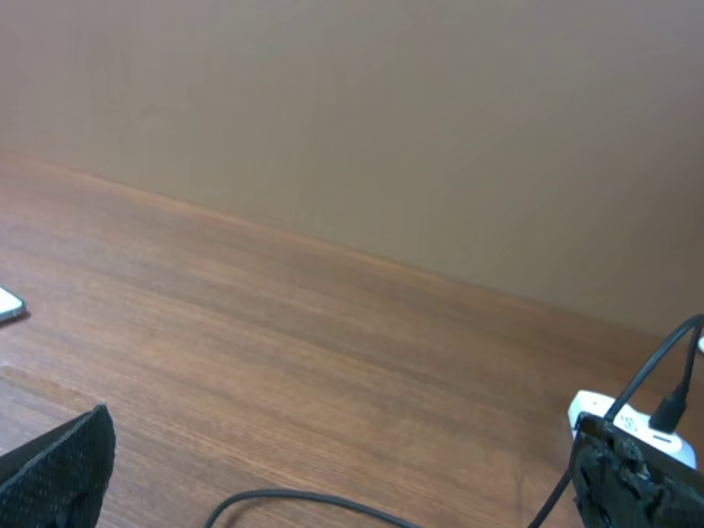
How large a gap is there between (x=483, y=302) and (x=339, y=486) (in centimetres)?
33.1

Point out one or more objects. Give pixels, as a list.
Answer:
- white socket [628, 426]

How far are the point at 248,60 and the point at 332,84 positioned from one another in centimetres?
10.9

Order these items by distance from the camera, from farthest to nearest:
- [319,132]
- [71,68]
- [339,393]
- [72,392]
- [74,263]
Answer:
[71,68] > [319,132] > [74,263] > [339,393] > [72,392]

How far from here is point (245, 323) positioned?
17.25 inches

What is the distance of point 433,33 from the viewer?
517mm

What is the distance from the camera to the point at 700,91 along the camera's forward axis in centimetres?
48.1

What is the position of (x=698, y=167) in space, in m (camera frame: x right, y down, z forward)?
(0.369, -0.102, 0.507)

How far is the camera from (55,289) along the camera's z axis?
16.60 inches

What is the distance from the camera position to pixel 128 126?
64.4 cm

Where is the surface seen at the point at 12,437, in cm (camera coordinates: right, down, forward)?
(-20.6, 10.5, 28.2)

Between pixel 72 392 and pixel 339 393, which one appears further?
pixel 339 393

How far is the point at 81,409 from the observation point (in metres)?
0.312

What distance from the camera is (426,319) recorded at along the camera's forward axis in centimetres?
51.0

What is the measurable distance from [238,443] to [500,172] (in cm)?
41.4

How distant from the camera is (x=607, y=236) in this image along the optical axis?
1.824 ft

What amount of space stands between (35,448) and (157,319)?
0.364 metres

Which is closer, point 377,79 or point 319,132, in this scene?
point 377,79
